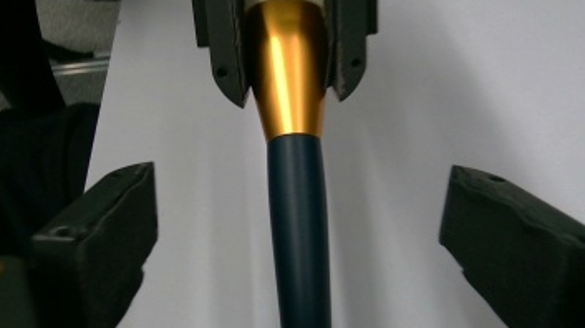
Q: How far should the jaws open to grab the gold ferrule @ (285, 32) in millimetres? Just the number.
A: 24
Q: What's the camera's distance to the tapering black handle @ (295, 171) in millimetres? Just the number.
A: 99
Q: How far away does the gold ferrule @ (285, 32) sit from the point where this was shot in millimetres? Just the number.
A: 108
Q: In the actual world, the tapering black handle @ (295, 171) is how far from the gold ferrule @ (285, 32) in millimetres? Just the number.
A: 42
